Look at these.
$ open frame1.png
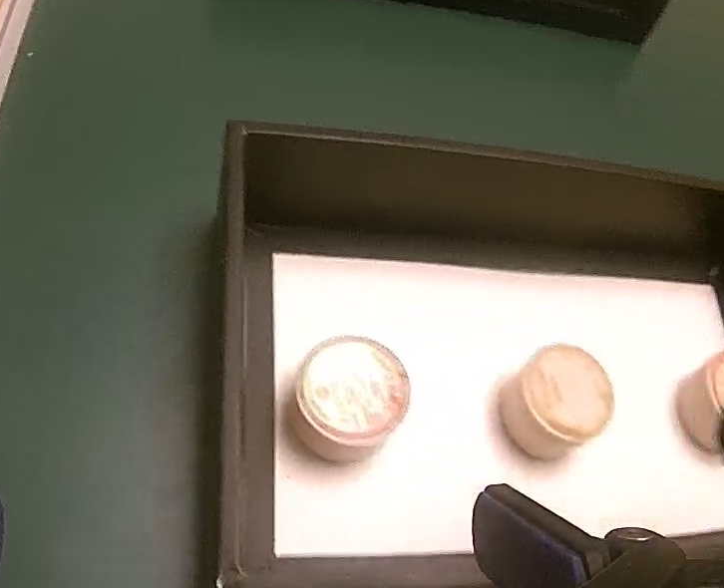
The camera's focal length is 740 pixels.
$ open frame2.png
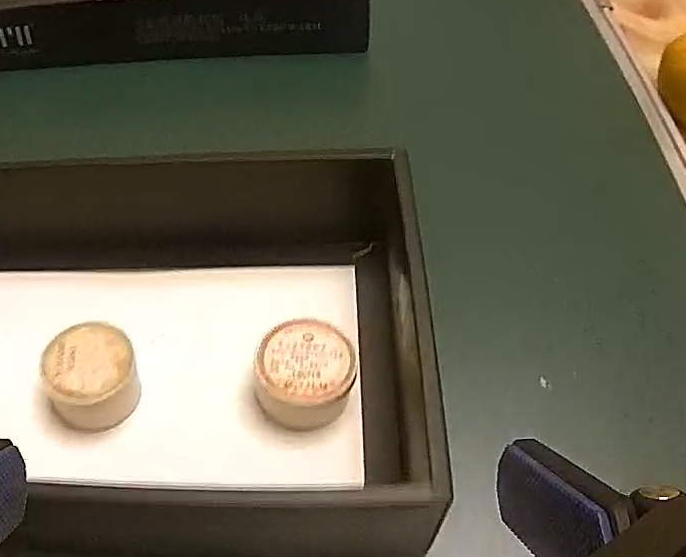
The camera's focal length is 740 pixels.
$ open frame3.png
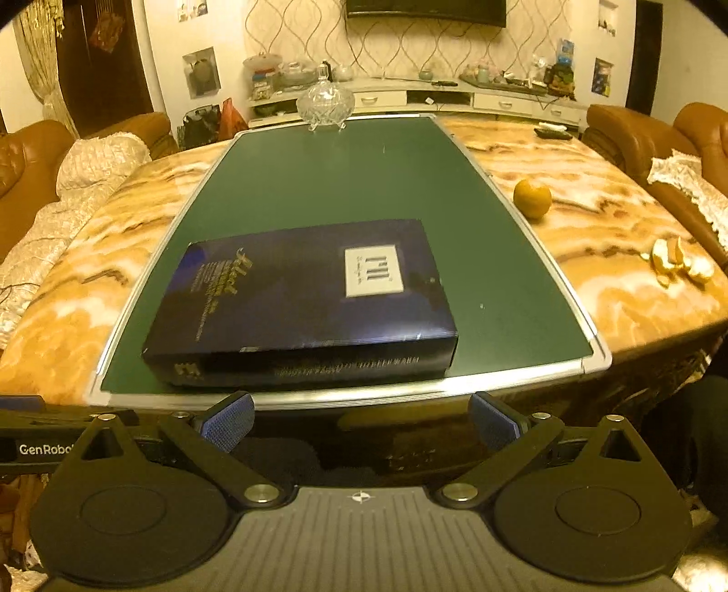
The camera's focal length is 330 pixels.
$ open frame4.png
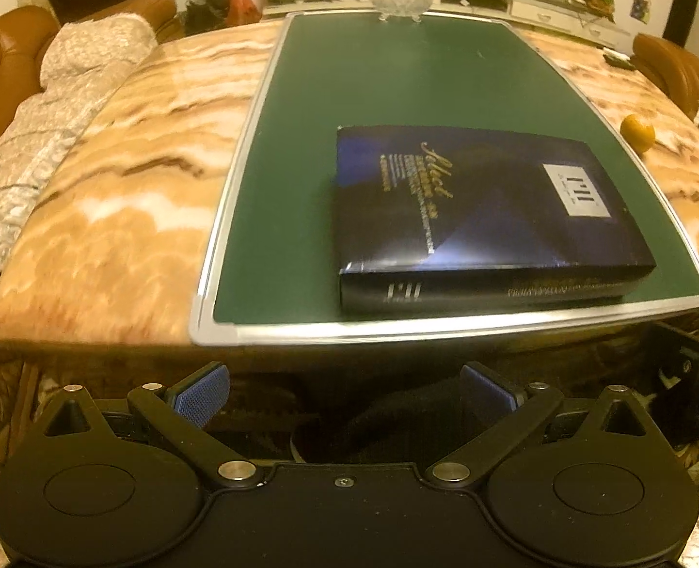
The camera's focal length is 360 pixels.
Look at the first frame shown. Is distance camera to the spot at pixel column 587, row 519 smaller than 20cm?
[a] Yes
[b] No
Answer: b
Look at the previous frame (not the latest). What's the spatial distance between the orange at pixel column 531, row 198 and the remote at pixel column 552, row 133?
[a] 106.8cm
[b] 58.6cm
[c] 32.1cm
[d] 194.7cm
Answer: b
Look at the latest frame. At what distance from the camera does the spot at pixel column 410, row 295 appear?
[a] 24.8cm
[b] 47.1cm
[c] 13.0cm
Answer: a
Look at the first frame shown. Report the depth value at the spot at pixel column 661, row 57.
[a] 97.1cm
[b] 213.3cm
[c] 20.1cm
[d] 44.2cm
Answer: d
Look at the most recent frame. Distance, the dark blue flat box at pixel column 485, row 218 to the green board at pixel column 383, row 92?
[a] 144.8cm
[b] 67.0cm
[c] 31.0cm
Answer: c
